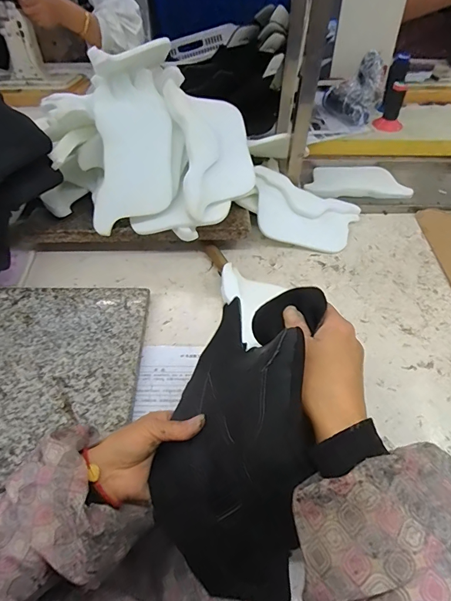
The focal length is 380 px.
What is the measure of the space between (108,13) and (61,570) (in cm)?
125.3

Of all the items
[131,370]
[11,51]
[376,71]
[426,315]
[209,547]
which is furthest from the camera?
[11,51]

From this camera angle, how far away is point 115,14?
103.9 centimetres

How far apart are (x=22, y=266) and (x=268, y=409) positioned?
21.84 inches

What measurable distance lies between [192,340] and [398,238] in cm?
44.5

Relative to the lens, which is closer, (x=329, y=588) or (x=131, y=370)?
(x=329, y=588)

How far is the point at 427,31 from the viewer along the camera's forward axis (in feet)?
3.896

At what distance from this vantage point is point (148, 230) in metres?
0.626

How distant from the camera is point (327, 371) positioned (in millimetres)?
275

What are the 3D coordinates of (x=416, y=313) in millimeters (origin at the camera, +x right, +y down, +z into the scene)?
(308, 21, 611)

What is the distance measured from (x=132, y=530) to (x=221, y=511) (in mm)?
80

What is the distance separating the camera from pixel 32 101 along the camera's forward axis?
0.906 meters

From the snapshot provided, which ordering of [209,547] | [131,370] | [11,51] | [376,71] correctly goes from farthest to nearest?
[11,51] > [376,71] > [131,370] > [209,547]

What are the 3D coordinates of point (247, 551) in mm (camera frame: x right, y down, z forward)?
(20, 228, 343)

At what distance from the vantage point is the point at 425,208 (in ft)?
2.503

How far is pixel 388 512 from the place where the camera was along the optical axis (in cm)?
21.1

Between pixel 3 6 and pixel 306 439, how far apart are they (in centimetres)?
115.2

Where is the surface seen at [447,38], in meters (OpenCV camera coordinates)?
(0.705, -0.832, 1.198)

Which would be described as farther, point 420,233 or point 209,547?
point 420,233

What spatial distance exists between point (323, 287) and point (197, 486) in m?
0.416

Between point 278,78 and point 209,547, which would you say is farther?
point 278,78

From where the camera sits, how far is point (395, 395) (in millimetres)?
520

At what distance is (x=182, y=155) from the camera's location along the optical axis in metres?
0.620
